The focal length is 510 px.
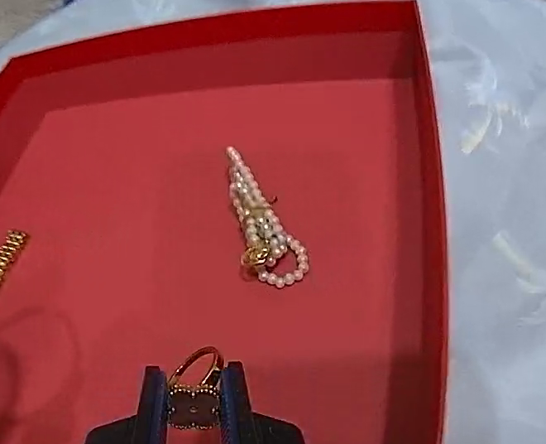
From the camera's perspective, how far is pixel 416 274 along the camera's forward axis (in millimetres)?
193

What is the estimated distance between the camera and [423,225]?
20.5 cm

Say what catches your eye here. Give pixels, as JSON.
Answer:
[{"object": "ring", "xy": [196, 392]}]

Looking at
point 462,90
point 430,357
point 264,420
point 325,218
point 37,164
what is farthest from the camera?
point 37,164

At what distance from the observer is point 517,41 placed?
0.253m

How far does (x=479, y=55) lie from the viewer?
0.252 metres

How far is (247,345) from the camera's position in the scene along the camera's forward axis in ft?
0.622

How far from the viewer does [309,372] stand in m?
0.179

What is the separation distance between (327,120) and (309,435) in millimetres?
151

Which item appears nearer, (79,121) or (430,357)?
(430,357)

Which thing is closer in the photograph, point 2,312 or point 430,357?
point 430,357

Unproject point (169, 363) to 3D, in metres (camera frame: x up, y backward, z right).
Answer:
(-0.055, -0.190, -0.040)

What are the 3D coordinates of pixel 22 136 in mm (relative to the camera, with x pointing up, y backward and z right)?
(57, -293, -156)

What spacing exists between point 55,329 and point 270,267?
0.324 ft

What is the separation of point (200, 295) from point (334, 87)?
132mm

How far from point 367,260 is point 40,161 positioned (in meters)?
0.200

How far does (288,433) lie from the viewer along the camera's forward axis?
0.310 feet

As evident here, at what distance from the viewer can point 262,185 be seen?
235 mm
